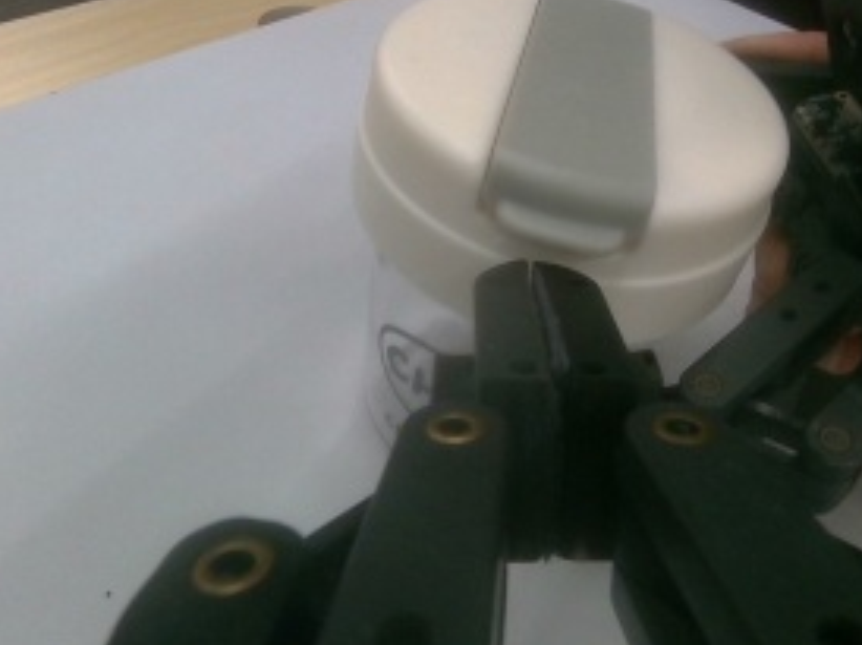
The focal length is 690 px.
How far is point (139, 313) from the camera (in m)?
0.22
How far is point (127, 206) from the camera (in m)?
0.25
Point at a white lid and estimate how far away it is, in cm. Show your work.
Position in the image: (574, 121)
Opposite edges: (364, 126), (768, 193)
Span in pixels = sqrt((768 - 364)^2 + (193 - 126)^2) = 410 px
Actual span ≈ 7.0 cm
Distance from the camera = focal length * actual span / span in pixels = 690 * 7.0 / 410 = 11.8 cm
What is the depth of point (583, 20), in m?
0.14
